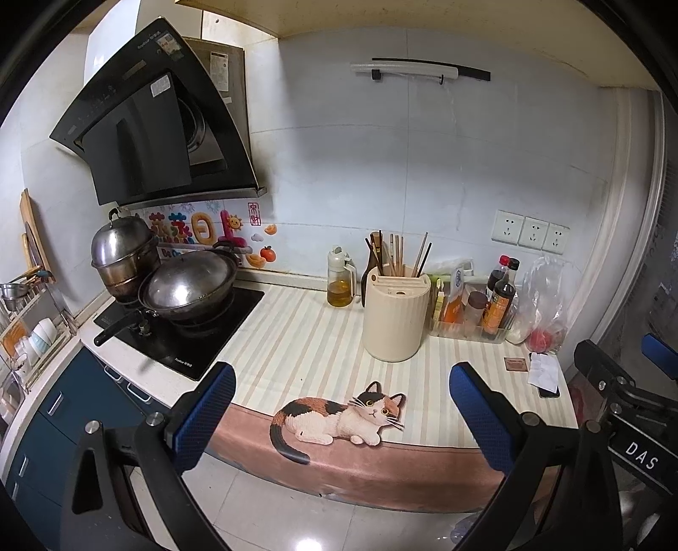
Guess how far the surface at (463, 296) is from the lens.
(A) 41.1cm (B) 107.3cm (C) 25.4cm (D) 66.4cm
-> (D)
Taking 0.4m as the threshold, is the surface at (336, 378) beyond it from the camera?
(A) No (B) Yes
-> (B)
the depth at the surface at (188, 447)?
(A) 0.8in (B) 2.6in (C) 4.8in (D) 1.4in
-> (B)
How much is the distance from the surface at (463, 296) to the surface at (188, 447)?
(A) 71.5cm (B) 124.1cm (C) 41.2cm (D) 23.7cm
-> (A)
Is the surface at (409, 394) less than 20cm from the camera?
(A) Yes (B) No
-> (B)
